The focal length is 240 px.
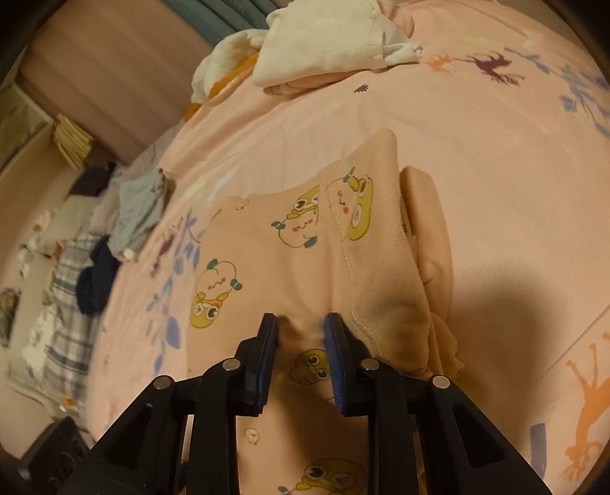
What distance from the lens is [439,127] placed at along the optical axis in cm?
14.9

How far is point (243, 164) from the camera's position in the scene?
33.1 centimetres

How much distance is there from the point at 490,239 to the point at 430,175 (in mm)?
64

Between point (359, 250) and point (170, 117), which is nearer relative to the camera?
point (359, 250)

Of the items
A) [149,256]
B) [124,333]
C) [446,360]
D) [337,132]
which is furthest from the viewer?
[149,256]

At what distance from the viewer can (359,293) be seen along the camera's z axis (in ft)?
0.32

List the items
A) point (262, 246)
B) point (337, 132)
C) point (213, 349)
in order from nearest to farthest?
point (213, 349) < point (262, 246) < point (337, 132)

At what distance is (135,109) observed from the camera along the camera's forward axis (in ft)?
2.94

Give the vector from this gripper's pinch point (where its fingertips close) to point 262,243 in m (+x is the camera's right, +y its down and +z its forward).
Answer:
(-0.028, -0.049, 0.019)

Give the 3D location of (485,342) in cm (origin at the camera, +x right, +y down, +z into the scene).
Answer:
(8.2, 3.6, 8.0)

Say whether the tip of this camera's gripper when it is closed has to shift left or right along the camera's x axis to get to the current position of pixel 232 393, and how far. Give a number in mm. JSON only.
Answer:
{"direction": "left", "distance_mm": 25}

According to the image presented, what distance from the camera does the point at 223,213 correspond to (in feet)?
0.62

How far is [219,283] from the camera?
0.15 metres

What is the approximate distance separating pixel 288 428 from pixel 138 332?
337 mm

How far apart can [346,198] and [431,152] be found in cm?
8.9

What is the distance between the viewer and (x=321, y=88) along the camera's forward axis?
12.40 inches

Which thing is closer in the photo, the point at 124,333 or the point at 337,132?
the point at 337,132

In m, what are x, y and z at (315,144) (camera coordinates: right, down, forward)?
(0.012, -0.131, 0.237)

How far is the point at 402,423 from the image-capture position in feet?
0.16

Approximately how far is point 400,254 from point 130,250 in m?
0.65

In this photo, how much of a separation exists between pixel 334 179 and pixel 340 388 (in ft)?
0.38

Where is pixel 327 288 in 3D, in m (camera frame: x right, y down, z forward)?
(0.011, 0.013, 0.114)

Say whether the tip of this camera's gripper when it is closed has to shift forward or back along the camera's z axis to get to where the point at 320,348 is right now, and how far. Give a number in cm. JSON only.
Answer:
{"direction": "back", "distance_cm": 2.4}

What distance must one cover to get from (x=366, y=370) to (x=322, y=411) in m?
0.04

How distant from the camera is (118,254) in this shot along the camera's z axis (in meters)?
0.53

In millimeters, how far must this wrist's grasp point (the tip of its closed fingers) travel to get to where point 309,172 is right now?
152

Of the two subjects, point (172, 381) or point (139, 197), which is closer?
point (172, 381)
